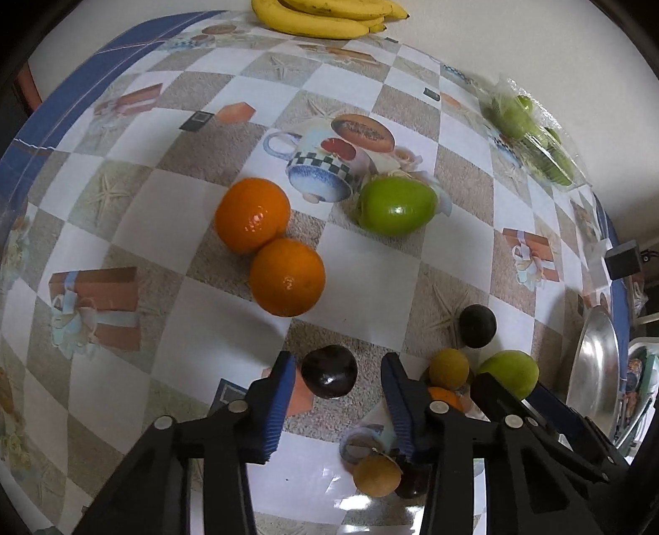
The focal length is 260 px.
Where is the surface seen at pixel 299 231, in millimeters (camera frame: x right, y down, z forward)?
(-17, -21, 149)

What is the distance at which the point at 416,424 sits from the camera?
6.7cm

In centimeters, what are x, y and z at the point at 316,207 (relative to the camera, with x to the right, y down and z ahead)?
(-0.8, -3.7, 15.5)

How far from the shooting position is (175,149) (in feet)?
0.486

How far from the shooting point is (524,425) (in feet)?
0.181

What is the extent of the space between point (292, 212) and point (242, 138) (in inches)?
2.87

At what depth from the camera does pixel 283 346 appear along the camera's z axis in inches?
5.03

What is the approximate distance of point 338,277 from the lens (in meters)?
0.145

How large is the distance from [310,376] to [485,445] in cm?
8.0

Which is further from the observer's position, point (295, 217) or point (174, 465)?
point (295, 217)

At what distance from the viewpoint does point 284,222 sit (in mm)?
124

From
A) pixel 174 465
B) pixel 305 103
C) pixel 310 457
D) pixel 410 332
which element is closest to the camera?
pixel 174 465

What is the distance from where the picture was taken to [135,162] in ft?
0.457

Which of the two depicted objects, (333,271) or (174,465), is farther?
(333,271)

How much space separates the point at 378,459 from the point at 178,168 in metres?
0.215

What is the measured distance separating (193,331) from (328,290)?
78 millimetres

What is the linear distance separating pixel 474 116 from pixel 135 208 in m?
0.349

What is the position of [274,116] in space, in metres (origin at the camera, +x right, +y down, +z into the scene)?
(-0.043, -0.117, 0.171)

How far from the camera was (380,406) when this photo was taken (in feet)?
0.418

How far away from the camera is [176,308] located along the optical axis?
0.396 ft

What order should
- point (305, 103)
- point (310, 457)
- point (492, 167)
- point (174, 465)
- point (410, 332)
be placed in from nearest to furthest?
point (174, 465) < point (310, 457) < point (410, 332) < point (305, 103) < point (492, 167)

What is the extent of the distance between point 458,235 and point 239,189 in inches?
5.94

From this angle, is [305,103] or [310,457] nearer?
[310,457]
